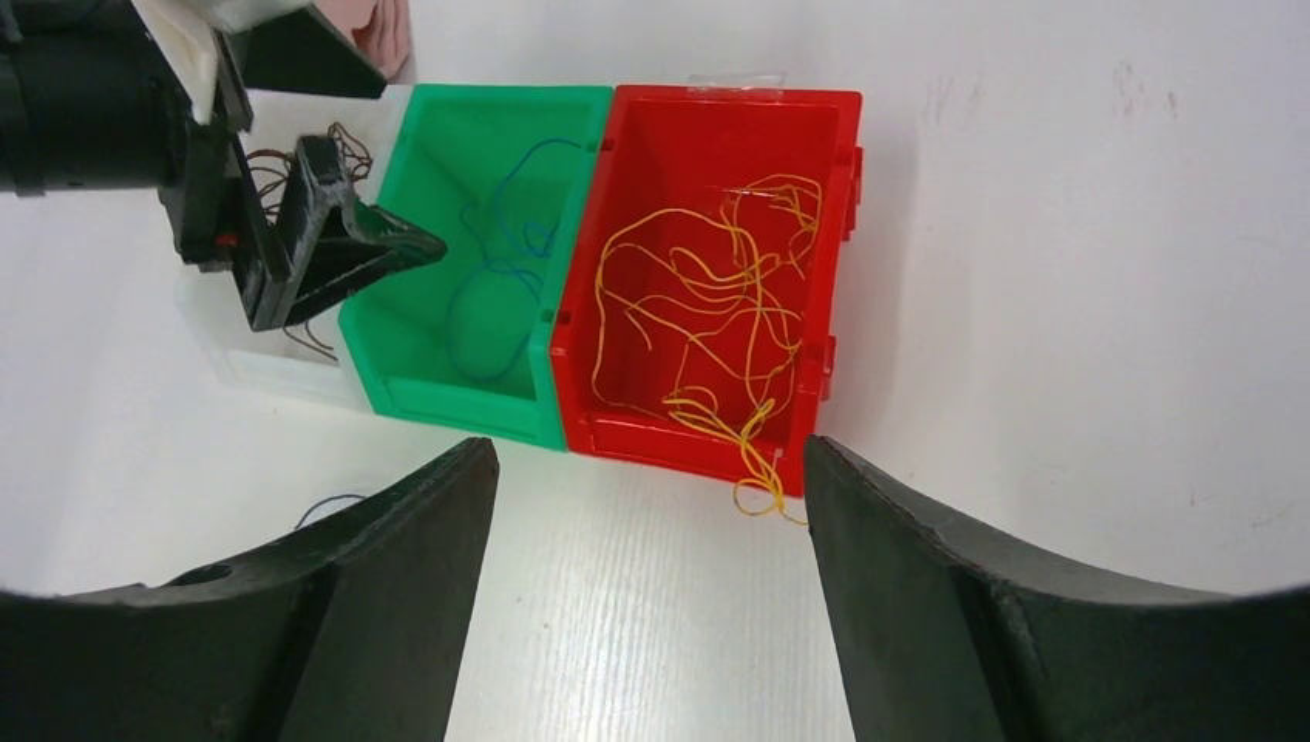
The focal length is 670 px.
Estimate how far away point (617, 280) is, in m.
0.33
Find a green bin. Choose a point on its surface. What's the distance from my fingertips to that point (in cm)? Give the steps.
Where the fingertips would meet: pixel (644, 448), depth ≈ 15.0 cm
Green bin: pixel (448, 325), depth ≈ 40.9 cm
Ahead = object depth - fingertip depth = 40.9 - 15.0 = 25.9 cm
Right of the fingertips ≈ -12.3 cm
Down from the fingertips ≈ -4.6 cm
Total distance = √(ahead² + right² + down²) = √(25.9² + (-12.3)² + (-4.6)²) = 29.0 cm
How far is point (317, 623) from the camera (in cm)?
7.1
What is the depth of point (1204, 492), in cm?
28.9
